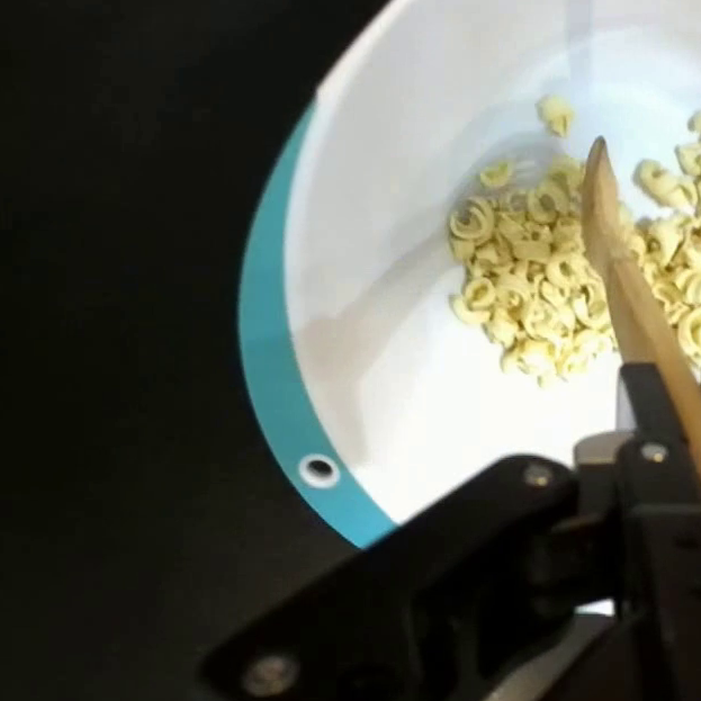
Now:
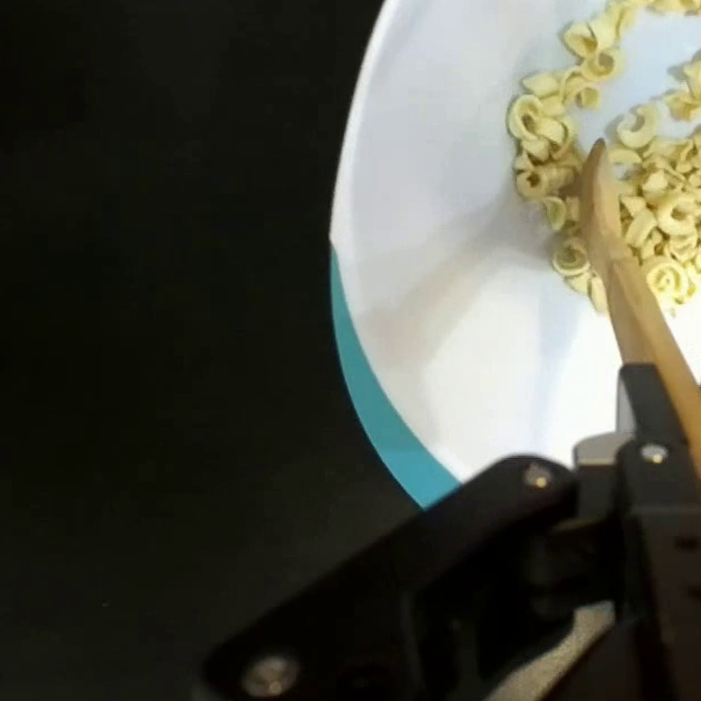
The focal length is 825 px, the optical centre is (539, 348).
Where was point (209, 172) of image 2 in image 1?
[98, 151]
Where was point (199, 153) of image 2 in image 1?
[88, 130]
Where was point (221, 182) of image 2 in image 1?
[109, 161]
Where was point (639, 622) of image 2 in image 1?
on the gripper
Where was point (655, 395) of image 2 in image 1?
on the gripper
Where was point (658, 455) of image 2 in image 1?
on the gripper
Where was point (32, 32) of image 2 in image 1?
out of view
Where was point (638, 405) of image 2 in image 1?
on the gripper
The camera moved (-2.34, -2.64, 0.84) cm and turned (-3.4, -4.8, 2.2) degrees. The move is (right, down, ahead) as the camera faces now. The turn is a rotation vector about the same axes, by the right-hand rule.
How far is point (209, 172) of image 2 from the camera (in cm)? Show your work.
In image 1: (98, 151)
Lens distortion: small
With the camera's turn undone = (98, 151) rotated by (3.4, 4.8, -2.2) degrees = (170, 123)
Shift in y = 123 − 172 = -49 px
Pixels from centre = 123 − 348 = -225 px
Depth = (focal length × move down − pixels from centre × move ahead) ÷ shift = (825 × (-2.64) − (-225) × 0.84) ÷ (-49) = (-2178 − (-189)) ÷ (-49) = -1989 ÷ (-49) = 40.6 cm
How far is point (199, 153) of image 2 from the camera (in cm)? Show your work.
In image 1: (88, 130)
Lens distortion: small
With the camera's turn undone = (88, 130) rotated by (3.4, 4.8, -2.2) degrees = (159, 103)
Shift in y = 103 − 153 = -50 px
Pixels from centre = 103 − 348 = -245 px
Depth = (focal length × move down − pixels from centre × move ahead) ÷ shift = (825 × (-2.64) − (-245) × 0.84) ÷ (-50) = (-2178 − (-205.8)) ÷ (-50) = -1972.2 ÷ (-50) = 39.4 cm
